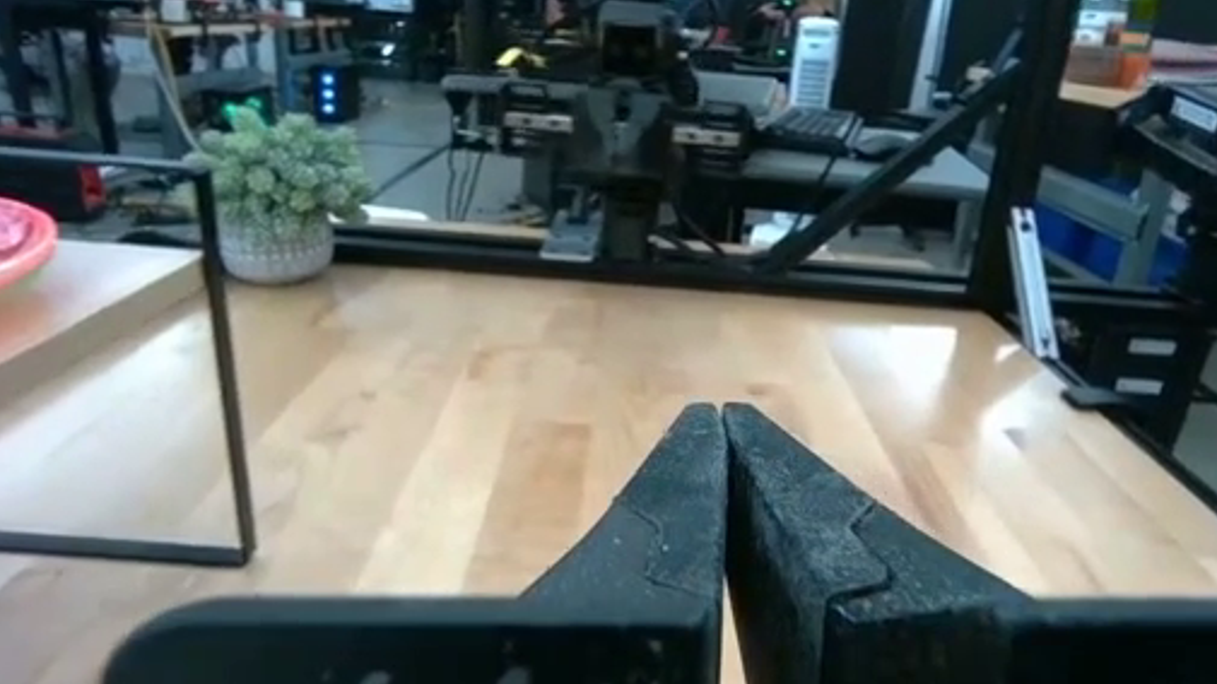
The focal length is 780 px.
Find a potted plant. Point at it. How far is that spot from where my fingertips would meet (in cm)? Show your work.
Where the fingertips would meet: at (724, 452), depth ≈ 11.0 cm
Potted plant: at (290, 177), depth ≈ 63.0 cm
Ahead = object depth - fingertip depth = 63.0 - 11.0 = 52.0 cm
Right of the fingertips ≈ -30.3 cm
Down from the fingertips ≈ -13.1 cm
Straight-line distance = sqrt(ahead^2 + right^2 + down^2) = sqrt(52.0^2 + (-30.3)^2 + (-13.1)^2) = 61.6 cm
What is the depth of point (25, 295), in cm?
24.0
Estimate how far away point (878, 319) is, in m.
0.73
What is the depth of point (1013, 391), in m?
0.60
